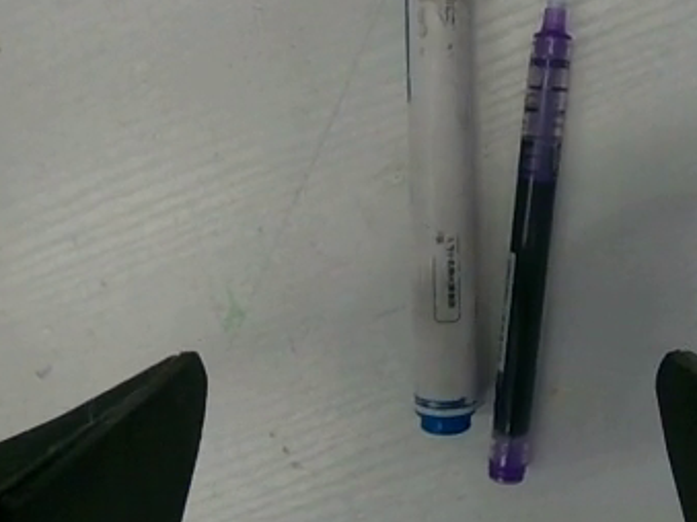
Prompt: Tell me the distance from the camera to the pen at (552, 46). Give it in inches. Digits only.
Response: 7.4

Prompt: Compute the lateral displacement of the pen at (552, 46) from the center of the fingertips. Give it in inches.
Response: 1.1 to the right

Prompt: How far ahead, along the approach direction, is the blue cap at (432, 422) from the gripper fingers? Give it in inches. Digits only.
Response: 0.4

